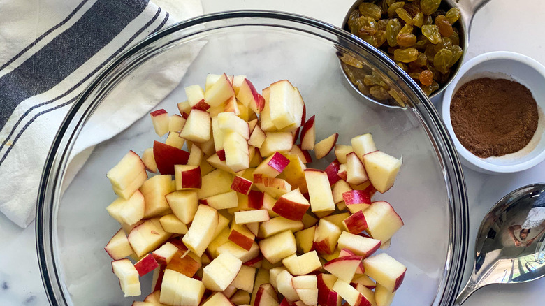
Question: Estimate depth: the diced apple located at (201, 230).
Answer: around 37.6 cm

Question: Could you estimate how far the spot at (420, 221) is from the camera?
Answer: around 41.1 cm

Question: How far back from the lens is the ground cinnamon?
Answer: around 42.2 cm

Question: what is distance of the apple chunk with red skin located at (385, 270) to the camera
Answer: around 37.6 cm

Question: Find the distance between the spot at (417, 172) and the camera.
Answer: around 41.2 cm

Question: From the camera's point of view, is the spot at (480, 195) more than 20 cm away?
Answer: yes

